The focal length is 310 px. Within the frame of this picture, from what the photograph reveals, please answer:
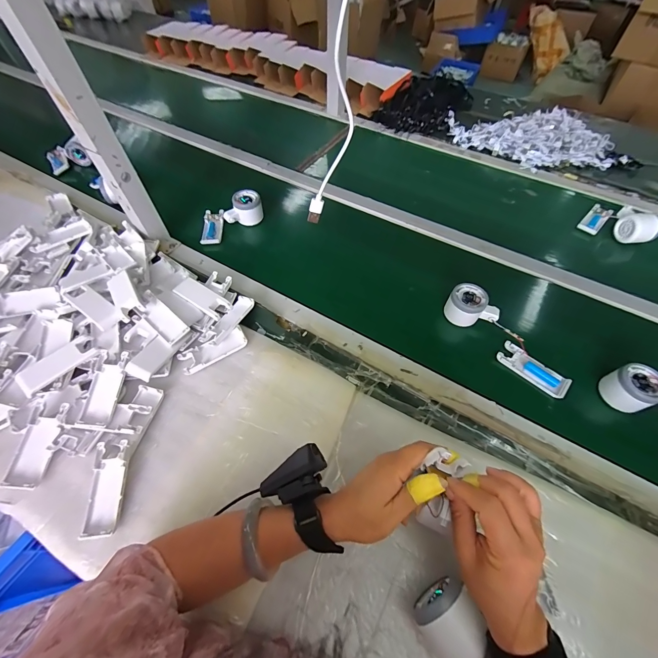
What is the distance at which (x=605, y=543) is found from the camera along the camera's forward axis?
14.47 inches

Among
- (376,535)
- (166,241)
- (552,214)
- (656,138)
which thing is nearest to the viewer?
(376,535)

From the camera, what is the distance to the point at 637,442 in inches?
18.94

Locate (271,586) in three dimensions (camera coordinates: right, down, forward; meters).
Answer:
(-0.063, 0.282, 0.342)

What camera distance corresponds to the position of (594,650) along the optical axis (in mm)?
317

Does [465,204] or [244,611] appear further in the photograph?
[465,204]

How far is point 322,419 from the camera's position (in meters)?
0.436

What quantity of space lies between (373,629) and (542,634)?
0.160 meters

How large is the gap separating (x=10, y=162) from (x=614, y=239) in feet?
4.580

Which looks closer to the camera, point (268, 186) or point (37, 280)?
point (37, 280)

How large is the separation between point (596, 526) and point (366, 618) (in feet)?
0.969

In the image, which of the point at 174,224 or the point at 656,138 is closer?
the point at 174,224

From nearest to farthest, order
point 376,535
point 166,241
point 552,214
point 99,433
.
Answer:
point 376,535 → point 99,433 → point 166,241 → point 552,214

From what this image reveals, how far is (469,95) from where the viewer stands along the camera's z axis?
1010mm

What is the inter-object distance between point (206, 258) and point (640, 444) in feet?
2.638

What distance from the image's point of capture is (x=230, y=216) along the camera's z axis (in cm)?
65.2

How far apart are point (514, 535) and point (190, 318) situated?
49.0 centimetres

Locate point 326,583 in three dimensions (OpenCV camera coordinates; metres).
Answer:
(-0.003, 0.284, 0.348)

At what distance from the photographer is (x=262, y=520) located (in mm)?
313

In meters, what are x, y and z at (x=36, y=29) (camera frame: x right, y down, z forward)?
(-0.343, -0.351, 0.366)

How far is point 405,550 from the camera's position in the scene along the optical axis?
36.0 cm

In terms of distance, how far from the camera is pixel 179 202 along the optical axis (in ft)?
2.608

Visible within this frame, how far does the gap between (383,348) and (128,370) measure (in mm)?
388
